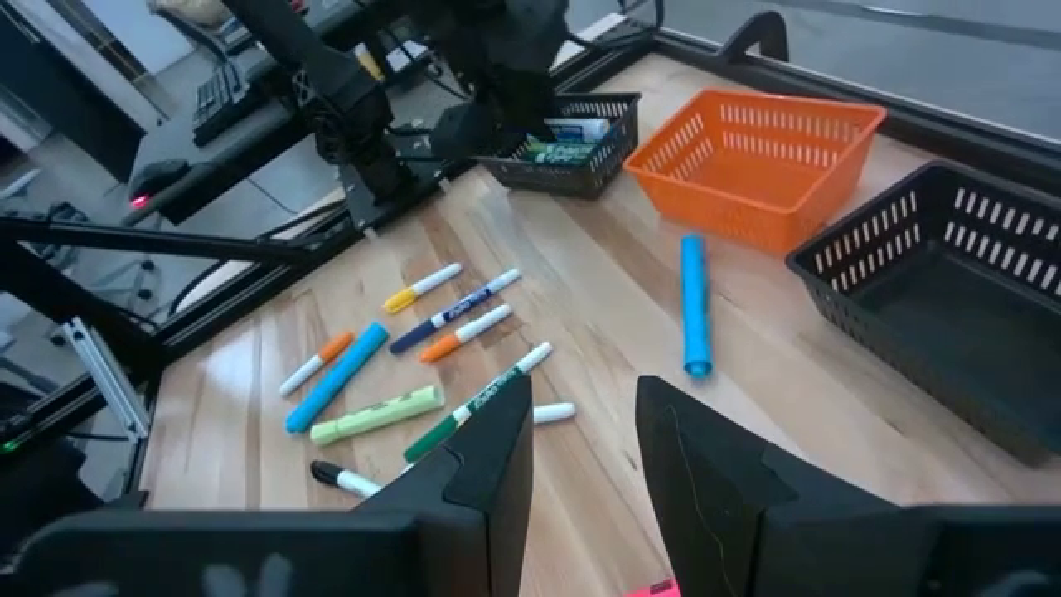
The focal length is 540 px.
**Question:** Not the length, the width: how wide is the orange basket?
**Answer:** 16 cm

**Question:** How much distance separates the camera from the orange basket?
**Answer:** 45 cm

